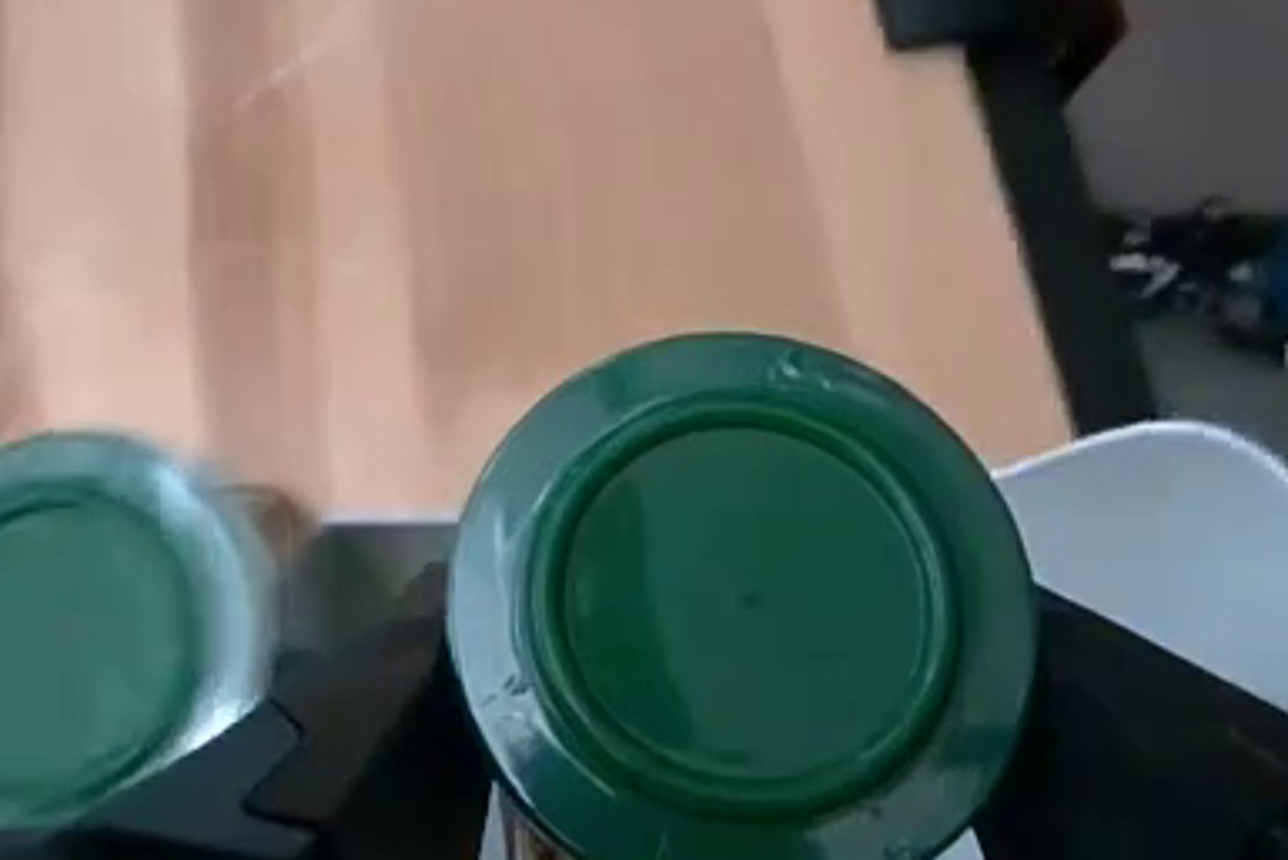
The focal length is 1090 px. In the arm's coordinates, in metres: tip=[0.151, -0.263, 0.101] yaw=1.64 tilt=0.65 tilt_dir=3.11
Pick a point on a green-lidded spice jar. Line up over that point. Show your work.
Green-lidded spice jar: at (741, 610)
Spot straight below the gripper: (698, 615)
Offset right in the picture ~ -0.002 m
Offset up in the picture ~ -0.004 m
Picture right, in the arm's axes = (cos(yaw), sin(yaw)) = (cos(1.64), sin(1.64)) = (-0.069, 0.998)
Picture up, in the arm's axes = (-sin(yaw), cos(yaw)) = (-0.998, -0.069)
Move = offset right * picture right + offset up * picture up = -0.002 * (-0.069, 0.998) + (-0.004) * (-0.998, -0.069) = (0.004, -0.002) m
Target = tip + move = (0.151, -0.263) + (0.004, -0.002) = (0.155, -0.265) m
Length of the move = sqrt(0.004**2 + (-0.002)**2) = 0.004 m
Lined up before the move (within 0.02 m)? 0.004 < 0.02, so yes
